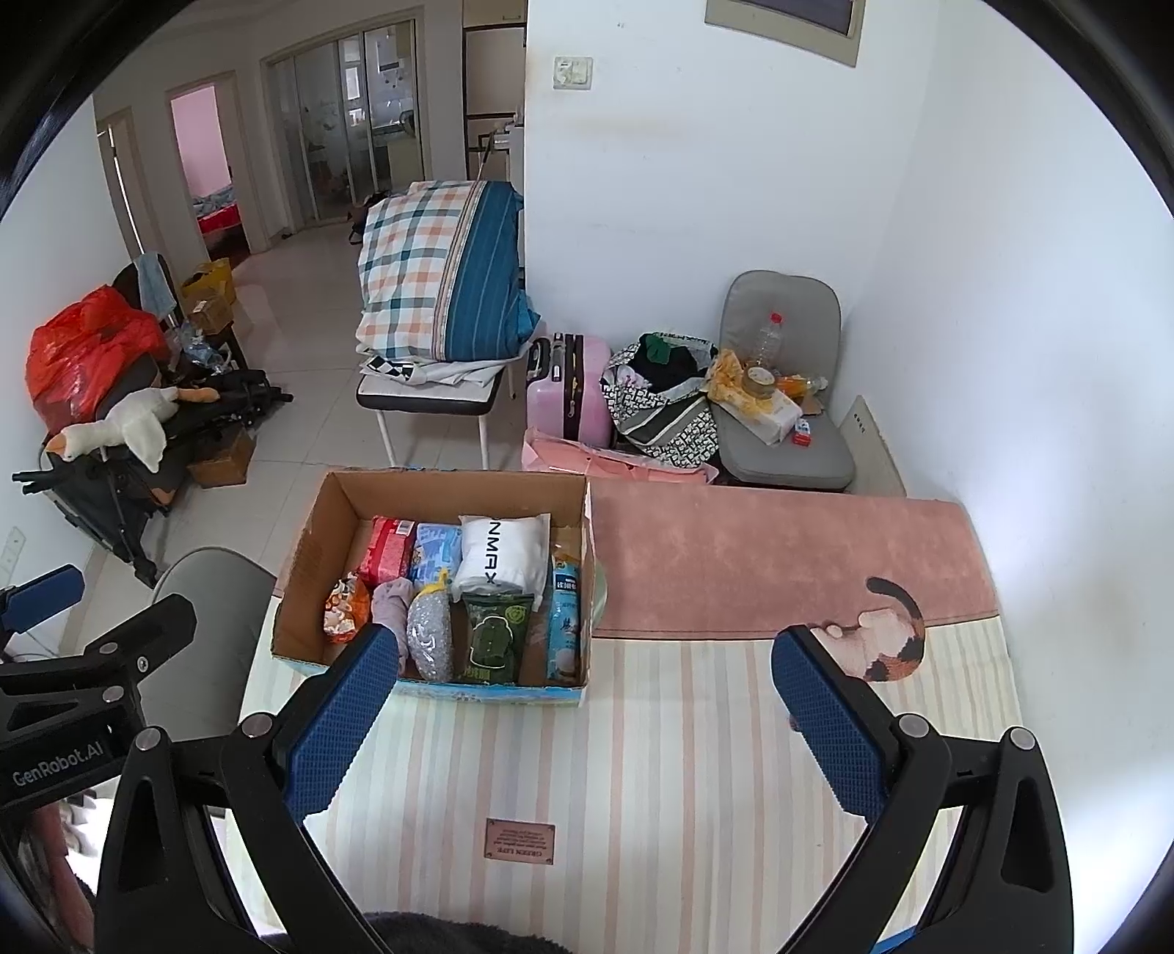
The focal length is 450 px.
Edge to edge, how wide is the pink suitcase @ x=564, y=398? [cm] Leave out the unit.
19.3
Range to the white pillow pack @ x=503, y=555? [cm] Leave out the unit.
50.0
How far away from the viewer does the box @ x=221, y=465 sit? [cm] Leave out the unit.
138.9
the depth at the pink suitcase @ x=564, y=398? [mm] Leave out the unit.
1136
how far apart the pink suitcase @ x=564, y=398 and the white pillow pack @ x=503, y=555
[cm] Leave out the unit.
71.1
